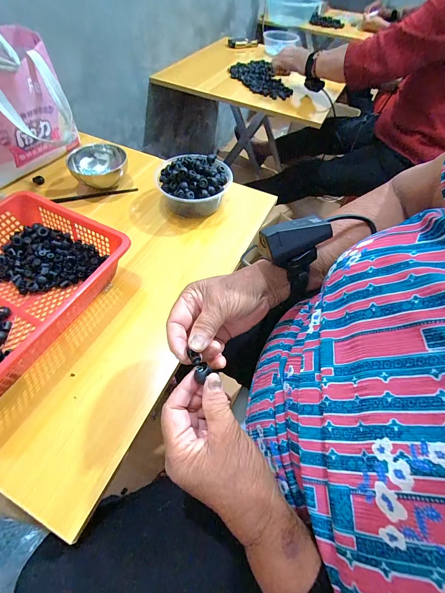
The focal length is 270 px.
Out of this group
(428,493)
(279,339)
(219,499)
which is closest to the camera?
(428,493)

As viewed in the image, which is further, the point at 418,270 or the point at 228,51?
the point at 228,51

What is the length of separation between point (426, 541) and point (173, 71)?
43.55 inches

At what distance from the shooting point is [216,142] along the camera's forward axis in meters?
1.488

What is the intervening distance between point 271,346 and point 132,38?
90.3 cm

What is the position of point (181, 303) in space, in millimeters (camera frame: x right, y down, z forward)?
(-43, 7, 278)

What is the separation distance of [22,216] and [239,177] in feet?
4.515

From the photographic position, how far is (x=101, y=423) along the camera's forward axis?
313 millimetres

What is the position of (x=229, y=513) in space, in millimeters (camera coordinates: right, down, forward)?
(5, 158, 197)

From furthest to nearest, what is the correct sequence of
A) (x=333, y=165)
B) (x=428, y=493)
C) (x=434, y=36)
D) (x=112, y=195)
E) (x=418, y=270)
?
1. (x=333, y=165)
2. (x=434, y=36)
3. (x=112, y=195)
4. (x=418, y=270)
5. (x=428, y=493)

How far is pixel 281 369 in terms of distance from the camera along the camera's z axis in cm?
27.4

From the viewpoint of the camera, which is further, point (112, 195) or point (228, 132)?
point (228, 132)

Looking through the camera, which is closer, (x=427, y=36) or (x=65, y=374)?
(x=65, y=374)

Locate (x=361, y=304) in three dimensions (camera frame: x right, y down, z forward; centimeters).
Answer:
(10.3, 0.6, 19.7)

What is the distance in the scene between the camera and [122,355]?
357 millimetres

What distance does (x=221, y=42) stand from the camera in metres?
1.056

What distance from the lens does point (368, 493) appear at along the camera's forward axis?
0.504 feet

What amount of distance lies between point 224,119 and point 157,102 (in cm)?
55.3

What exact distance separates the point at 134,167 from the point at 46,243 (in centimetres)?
27.8

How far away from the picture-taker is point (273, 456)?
0.857 feet

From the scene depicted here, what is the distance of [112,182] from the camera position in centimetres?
51.6

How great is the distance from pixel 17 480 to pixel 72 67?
32.96 inches

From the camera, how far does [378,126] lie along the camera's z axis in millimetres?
925
